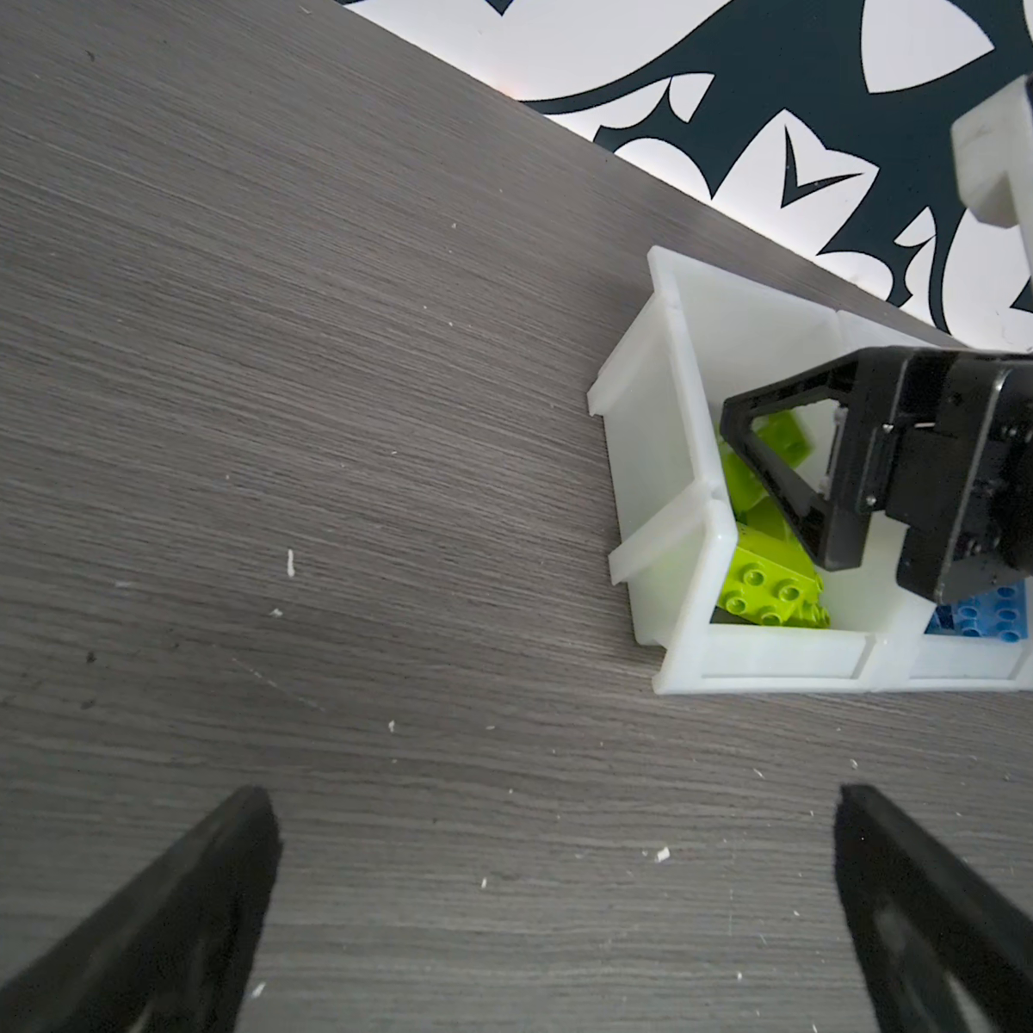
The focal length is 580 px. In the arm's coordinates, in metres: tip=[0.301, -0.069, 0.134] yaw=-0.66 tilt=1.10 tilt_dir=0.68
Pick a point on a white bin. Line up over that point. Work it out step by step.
White bin: at (720, 335)
Going straight down, the gripper lands at: (389, 867)
Gap right in the image ≈ 0.127 m
Gap up in the image ≈ 0.220 m
Image right, in the arm's axes = (cos(yaw), sin(yaw)) = (cos(-0.66), sin(-0.66)) = (0.790, -0.613)
Image up, in the arm's axes = (-sin(yaw), cos(yaw)) = (0.613, 0.790)
Move = gap right × image right + gap up × image up = 0.127 × (0.790, -0.613) + 0.220 × (0.613, 0.790) = (0.235, 0.096) m
New position = tip + move = (0.301, -0.069) + (0.235, 0.096) = (0.536, 0.027) m
Length of the move = √(0.235² + 0.096²) = 0.254 m
Lined up before moving (within 0.02 m)? 0.254 ≥ 0.02, so no
